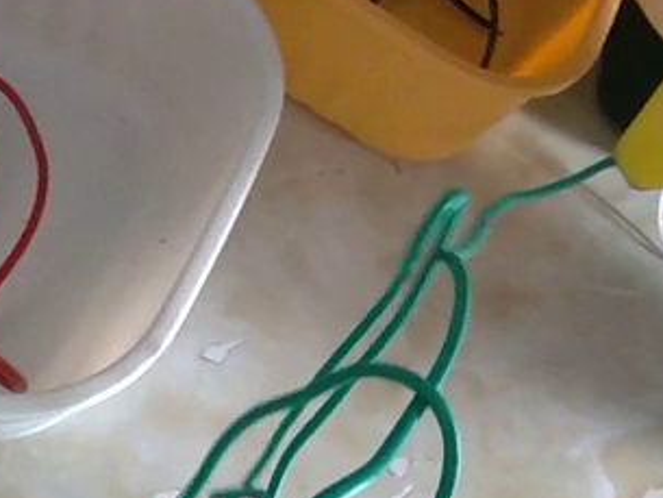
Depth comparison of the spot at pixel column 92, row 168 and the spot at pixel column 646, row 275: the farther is the spot at pixel column 646, row 275.
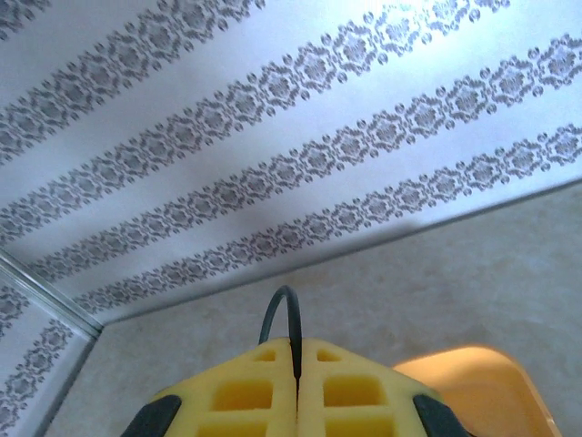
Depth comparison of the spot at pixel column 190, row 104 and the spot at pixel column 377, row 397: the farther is the spot at pixel column 190, row 104.
